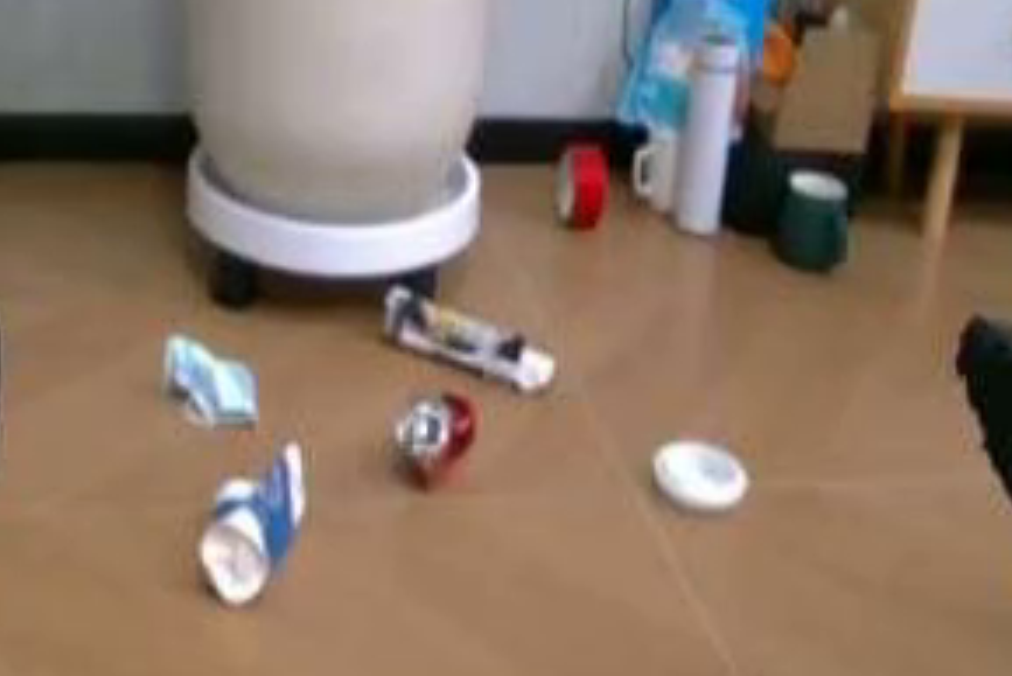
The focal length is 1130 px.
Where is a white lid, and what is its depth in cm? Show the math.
Position in the image: (702, 478)
Edges: (656, 476), (747, 476)
Size in pixels = 747 - 656 = 91 px
True size ≈ 9.3 cm
Distance from the camera = focal length × true size / size in pixels = 1130 × 9.3 / 91 = 115.5 cm
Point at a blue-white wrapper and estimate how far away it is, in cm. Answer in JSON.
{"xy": [250, 530], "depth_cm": 97.6}
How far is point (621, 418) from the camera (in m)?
1.265
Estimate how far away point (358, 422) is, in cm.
123.4
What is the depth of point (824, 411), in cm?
131.1
